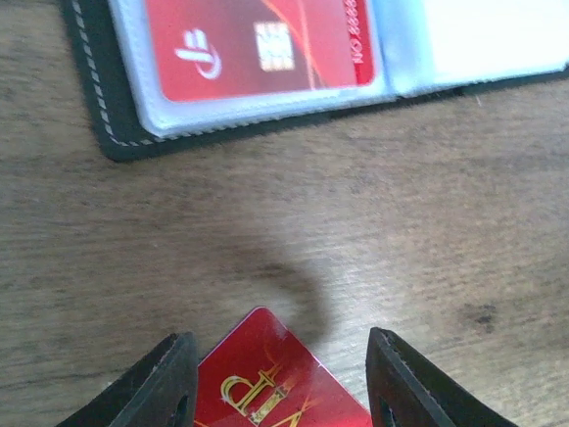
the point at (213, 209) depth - 0.097 m
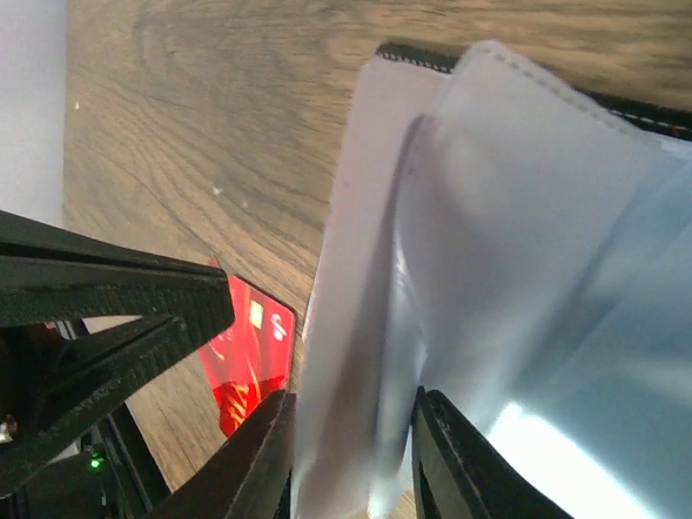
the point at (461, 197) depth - 0.121 m
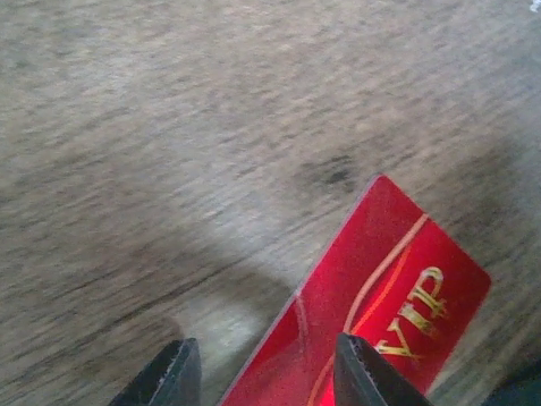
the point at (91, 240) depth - 0.087 m
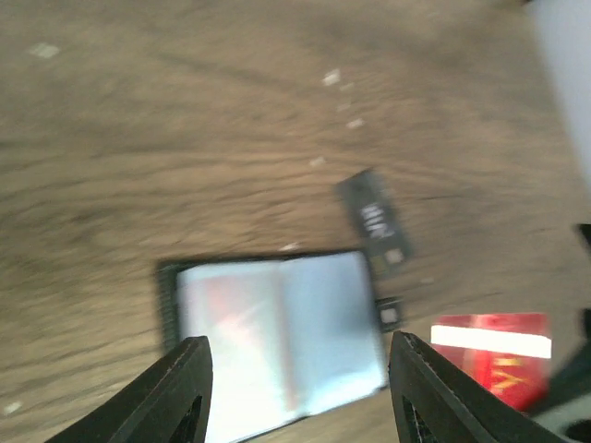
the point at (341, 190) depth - 0.289 m
